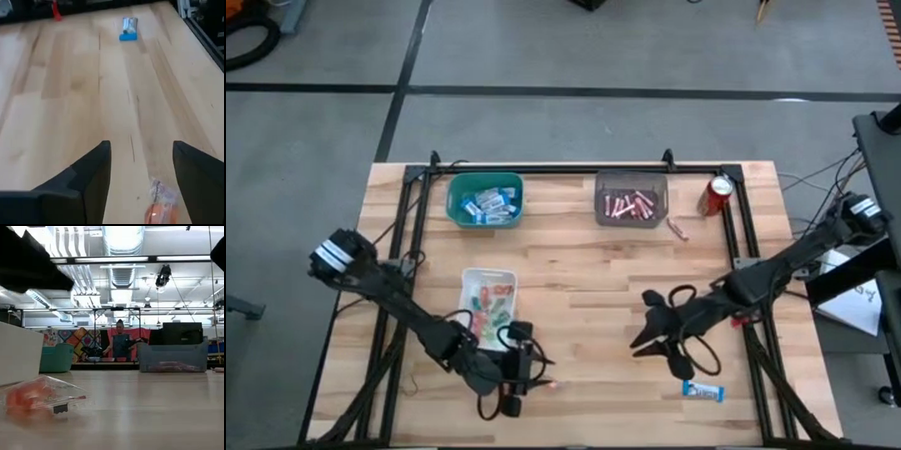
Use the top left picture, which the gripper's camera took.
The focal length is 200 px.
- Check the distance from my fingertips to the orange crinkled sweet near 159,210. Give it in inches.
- It measures 3.9 inches.
